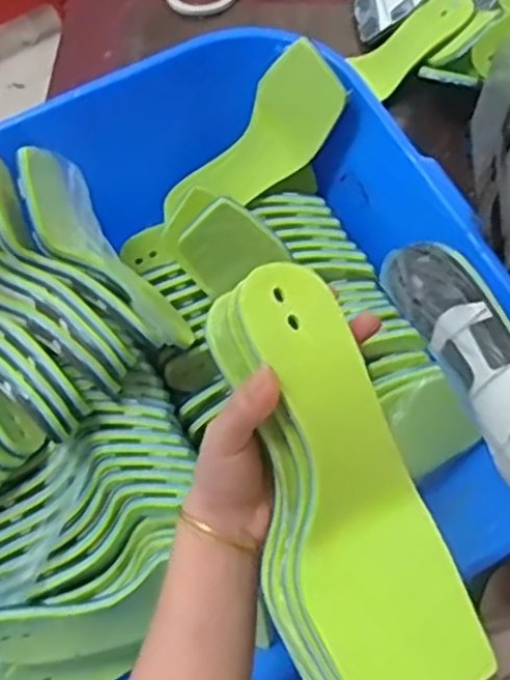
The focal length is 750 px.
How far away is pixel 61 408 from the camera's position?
621mm

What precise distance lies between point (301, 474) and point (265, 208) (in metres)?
0.370

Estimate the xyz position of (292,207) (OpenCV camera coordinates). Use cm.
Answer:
(3.7, -12.7, 70.5)

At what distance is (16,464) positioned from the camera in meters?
0.655

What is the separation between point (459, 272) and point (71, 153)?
0.418 meters

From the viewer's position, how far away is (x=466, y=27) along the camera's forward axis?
0.827 meters

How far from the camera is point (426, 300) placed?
1.452 feet

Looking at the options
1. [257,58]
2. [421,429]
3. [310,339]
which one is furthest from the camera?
[257,58]

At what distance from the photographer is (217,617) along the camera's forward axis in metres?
0.410

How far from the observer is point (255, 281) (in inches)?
15.72

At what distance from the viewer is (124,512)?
0.632 m

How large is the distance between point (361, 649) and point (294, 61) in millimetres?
497

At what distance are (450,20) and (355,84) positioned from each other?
252 millimetres

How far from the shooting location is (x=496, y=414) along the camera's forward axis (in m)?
0.426

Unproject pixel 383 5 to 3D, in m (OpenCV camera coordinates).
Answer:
(0.154, -0.403, 0.875)

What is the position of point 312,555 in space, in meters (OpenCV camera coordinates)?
(0.029, 0.105, 0.373)

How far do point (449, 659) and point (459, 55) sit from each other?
0.642 meters

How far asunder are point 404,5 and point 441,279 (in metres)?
0.552

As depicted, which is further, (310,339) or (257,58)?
(257,58)

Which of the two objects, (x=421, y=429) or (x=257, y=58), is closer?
(x=421, y=429)

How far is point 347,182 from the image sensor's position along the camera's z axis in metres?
0.705

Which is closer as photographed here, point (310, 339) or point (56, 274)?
point (310, 339)

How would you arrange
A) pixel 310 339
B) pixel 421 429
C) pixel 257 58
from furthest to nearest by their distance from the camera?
pixel 257 58 → pixel 421 429 → pixel 310 339
